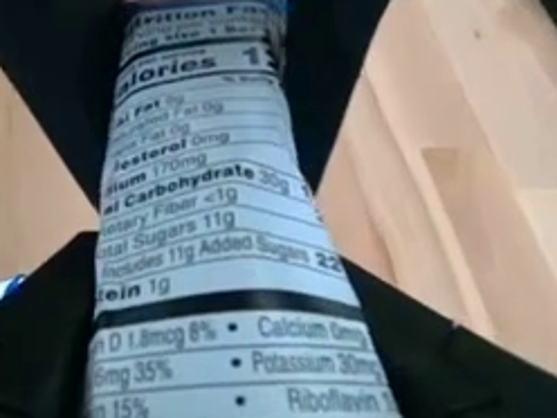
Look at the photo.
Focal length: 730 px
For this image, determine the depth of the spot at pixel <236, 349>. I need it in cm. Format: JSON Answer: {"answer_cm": 7.1}
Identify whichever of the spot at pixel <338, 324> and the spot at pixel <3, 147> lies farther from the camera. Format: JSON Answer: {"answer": "spot at pixel <3, 147>"}
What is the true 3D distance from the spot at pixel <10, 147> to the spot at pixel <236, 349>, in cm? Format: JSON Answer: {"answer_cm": 32.2}
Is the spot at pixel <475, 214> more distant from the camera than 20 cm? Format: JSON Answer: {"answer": true}
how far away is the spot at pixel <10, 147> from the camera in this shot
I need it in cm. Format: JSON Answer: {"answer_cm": 36.0}
